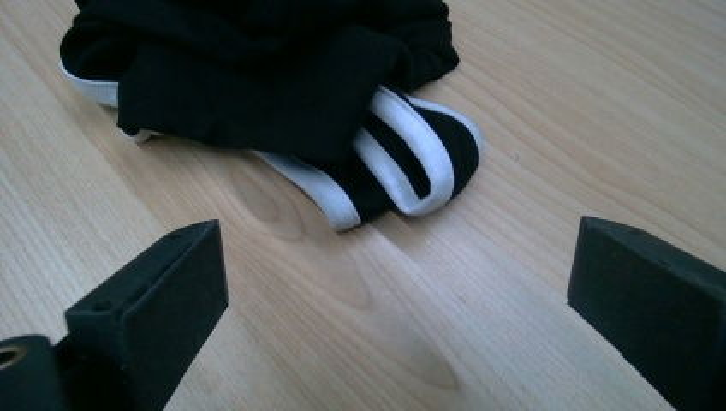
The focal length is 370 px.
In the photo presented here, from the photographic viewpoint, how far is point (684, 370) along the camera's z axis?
0.207 feet

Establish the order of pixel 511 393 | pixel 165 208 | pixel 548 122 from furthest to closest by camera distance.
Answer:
1. pixel 548 122
2. pixel 165 208
3. pixel 511 393

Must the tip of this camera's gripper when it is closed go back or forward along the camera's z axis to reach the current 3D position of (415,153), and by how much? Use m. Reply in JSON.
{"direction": "forward", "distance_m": 0.024}

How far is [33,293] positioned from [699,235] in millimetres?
270

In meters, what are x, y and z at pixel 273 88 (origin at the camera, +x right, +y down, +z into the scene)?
(-0.034, -0.045, 0.143)

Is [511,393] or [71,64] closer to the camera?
[511,393]

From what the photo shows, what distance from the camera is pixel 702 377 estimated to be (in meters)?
0.060

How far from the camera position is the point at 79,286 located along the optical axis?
13.1cm

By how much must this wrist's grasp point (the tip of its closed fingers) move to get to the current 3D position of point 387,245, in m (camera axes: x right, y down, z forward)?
(0.001, 0.010, 0.037)

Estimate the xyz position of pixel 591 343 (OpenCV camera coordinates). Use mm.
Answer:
(85, 51, 137)

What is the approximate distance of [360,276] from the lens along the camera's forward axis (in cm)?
14.2

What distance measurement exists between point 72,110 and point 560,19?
288mm

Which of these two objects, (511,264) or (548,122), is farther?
(548,122)

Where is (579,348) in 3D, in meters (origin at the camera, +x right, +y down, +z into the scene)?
(0.080, 0.053, 0.136)

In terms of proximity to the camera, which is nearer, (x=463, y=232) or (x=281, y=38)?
(x=281, y=38)

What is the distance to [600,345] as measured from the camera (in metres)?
0.137

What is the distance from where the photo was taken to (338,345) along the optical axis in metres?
0.129

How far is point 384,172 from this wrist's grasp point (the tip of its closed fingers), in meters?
0.037

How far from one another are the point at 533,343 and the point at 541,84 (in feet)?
0.478

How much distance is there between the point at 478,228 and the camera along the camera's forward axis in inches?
6.20

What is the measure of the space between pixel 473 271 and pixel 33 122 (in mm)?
202

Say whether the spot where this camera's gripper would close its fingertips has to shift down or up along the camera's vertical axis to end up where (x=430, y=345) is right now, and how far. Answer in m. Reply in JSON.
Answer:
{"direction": "down", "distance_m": 0.043}

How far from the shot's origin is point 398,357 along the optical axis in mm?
128

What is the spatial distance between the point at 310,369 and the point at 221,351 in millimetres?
30

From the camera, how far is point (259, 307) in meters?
0.133

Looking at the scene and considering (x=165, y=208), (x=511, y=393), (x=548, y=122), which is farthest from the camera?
(x=548, y=122)

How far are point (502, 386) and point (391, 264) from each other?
5.7 cm
